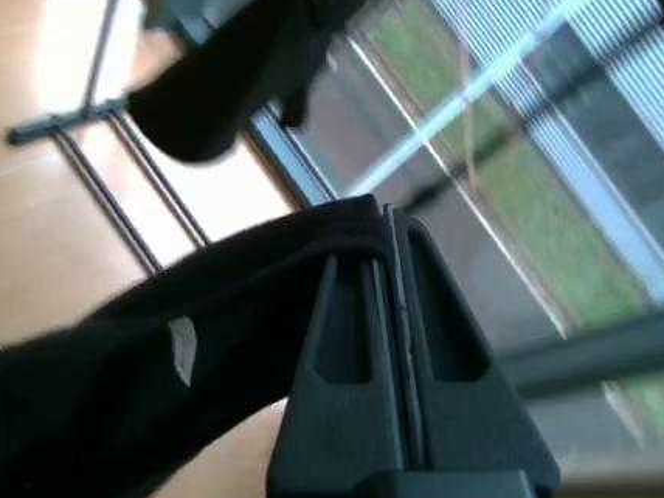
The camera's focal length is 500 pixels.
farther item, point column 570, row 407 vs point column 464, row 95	Point column 570, row 407.
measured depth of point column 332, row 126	1.6 meters.
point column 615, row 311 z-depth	1.2 meters.
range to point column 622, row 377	1.1 meters.
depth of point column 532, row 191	1.3 meters.
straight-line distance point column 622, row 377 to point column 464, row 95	0.7 meters.
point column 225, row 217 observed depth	1.5 meters.
